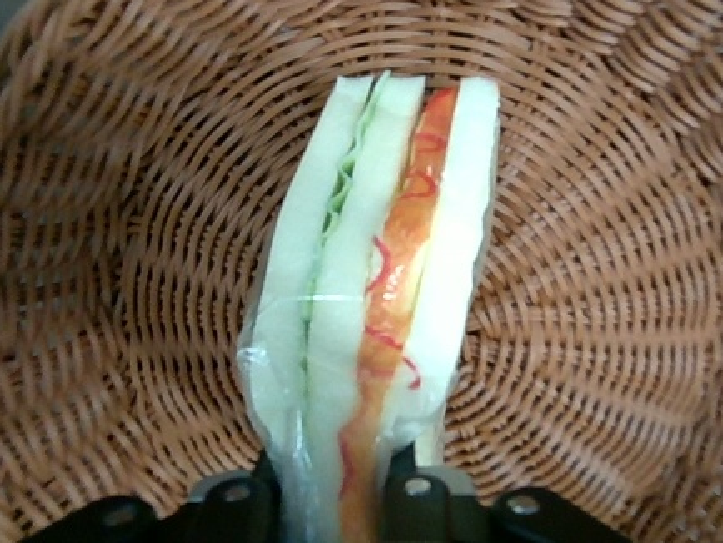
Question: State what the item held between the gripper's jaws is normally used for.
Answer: It is a sandwich, which is normally eaten as a meal or snack.

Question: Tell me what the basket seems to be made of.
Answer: It seems to be made of woven wicker or a similar material.

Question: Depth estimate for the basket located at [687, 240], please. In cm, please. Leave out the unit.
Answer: 21.0

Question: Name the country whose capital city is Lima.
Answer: Lima is the capital city of Peru.

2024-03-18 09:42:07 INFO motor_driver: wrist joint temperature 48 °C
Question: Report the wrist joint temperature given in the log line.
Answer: 48 °C

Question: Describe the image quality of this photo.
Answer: Slightly soft and grainy.

